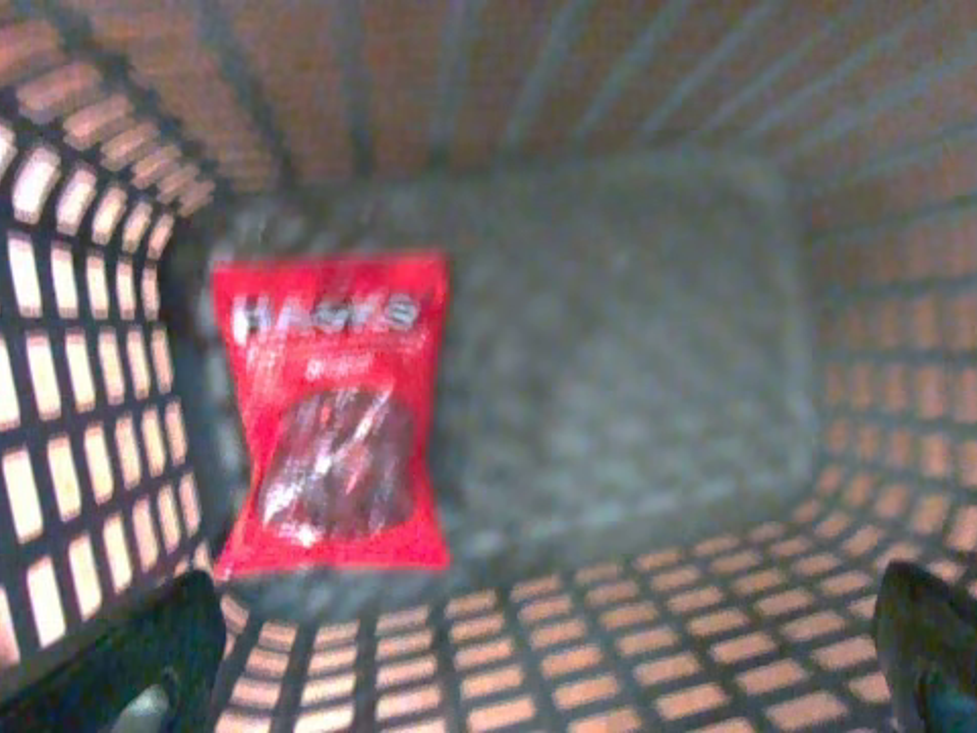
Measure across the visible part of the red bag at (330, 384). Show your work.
Real size ~ 15.2 cm
Edges: (329, 258), (333, 564)
Size in pixels = sqrt((333 - 329)**2 + (564 - 258)**2) = 306 px
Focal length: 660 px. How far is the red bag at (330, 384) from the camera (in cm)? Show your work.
Distance from the camera = focal length * real size / size in pixels = 660 * 15.2 / 306 = 32.8 cm
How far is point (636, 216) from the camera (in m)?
0.38
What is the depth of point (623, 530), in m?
0.39
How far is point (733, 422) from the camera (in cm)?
40.5
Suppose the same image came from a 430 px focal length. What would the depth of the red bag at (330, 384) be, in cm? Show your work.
Distance from the camera = focal length * real size / size in pixels = 430 * 15.2 / 306 = 21.4 cm
